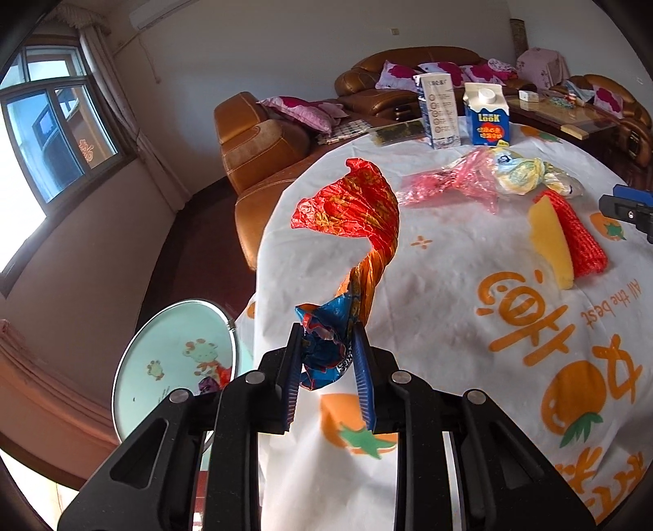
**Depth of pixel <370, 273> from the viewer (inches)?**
About 5.3 in

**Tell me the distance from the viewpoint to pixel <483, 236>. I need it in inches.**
About 8.2 in

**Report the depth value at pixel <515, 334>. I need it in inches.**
About 5.2 in

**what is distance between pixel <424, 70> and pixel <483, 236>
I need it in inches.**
About 106.9 in

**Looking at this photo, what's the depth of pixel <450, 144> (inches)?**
About 14.1 in

